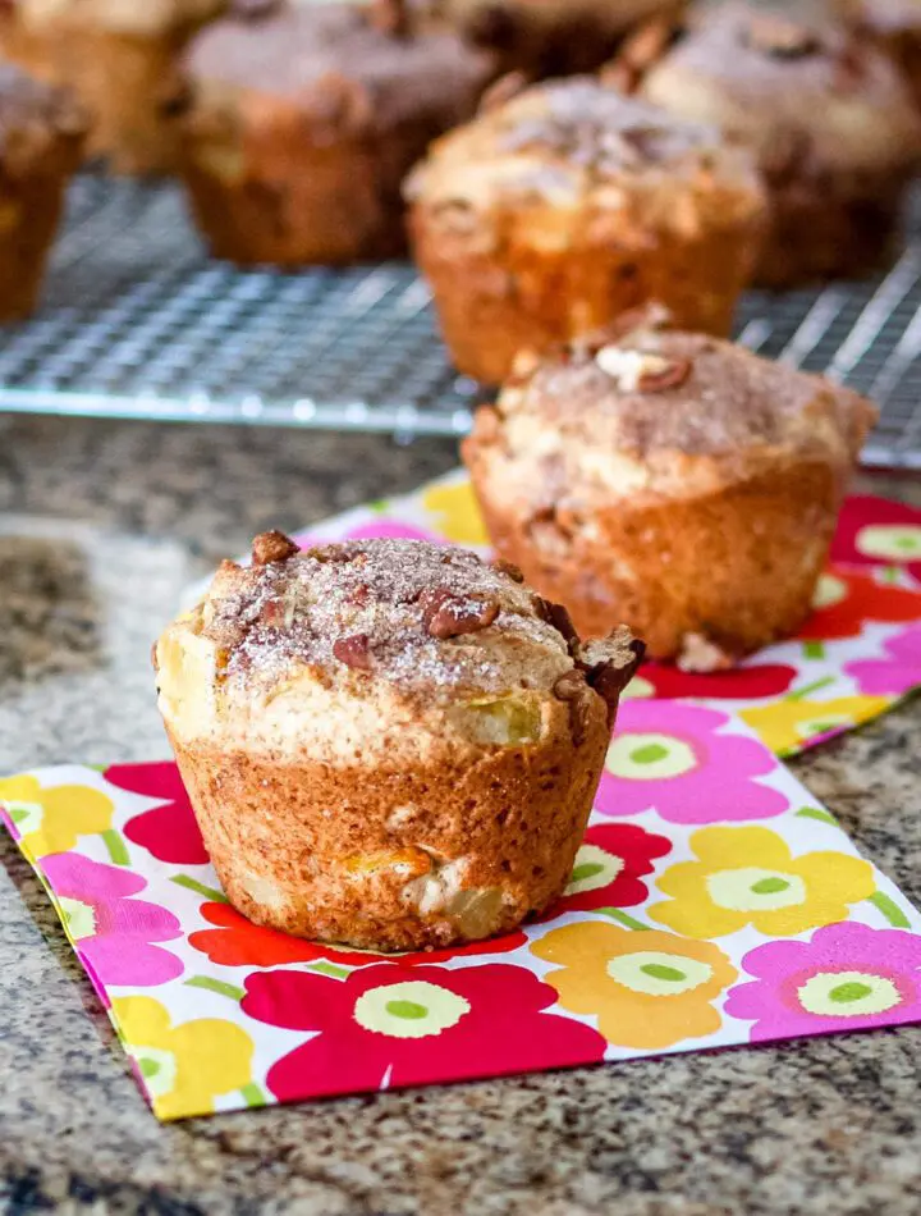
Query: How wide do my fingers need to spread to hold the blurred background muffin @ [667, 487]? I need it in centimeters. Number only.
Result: 7
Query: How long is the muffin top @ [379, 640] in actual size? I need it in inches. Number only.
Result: 3
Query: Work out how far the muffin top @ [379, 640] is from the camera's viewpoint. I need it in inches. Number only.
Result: 16
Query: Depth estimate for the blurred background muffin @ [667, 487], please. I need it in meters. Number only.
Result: 0.50
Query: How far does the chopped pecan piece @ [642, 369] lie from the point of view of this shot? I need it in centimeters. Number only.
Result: 51
